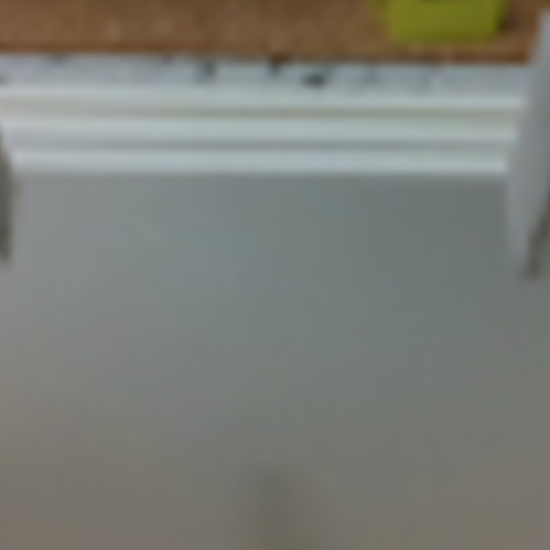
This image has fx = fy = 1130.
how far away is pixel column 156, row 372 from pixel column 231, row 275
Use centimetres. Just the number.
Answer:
4.4
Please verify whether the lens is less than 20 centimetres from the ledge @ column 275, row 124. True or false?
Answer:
false
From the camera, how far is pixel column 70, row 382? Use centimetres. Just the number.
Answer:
36.3
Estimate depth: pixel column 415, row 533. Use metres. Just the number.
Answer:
0.394
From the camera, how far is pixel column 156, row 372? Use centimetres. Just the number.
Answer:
36.0
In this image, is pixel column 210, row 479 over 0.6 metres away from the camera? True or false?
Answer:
false
